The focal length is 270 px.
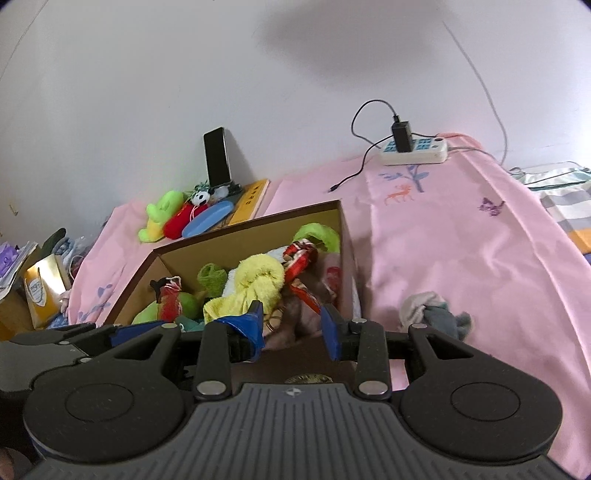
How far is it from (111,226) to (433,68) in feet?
3.635

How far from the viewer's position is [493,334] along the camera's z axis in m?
0.224

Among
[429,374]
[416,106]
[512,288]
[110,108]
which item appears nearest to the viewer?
[429,374]

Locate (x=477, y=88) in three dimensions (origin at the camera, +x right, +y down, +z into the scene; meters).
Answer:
(0.498, -0.417, 0.541)

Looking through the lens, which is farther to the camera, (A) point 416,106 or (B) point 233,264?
(A) point 416,106

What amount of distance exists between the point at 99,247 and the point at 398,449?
38.31 inches

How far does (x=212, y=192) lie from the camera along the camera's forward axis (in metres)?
0.754

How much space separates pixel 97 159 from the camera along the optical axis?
0.798m

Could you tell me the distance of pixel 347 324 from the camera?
100 millimetres

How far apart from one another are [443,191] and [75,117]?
1179 mm

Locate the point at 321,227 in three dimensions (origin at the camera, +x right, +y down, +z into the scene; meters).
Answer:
(0.033, -0.017, 0.339)

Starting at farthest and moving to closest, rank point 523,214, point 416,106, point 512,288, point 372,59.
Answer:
1. point 416,106
2. point 372,59
3. point 523,214
4. point 512,288

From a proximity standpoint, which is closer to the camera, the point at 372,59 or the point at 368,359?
the point at 368,359

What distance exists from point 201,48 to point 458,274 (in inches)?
30.48

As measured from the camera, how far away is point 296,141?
718 millimetres

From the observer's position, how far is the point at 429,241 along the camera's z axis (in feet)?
1.225

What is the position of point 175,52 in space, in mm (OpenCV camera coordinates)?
(-334, -526, 582)

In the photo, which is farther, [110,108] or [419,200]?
[110,108]

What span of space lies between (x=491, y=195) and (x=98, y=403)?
0.545 m

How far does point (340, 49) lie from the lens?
0.555 metres

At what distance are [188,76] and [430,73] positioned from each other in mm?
650

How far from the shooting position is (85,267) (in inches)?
27.02

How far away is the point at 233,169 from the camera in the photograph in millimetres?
788
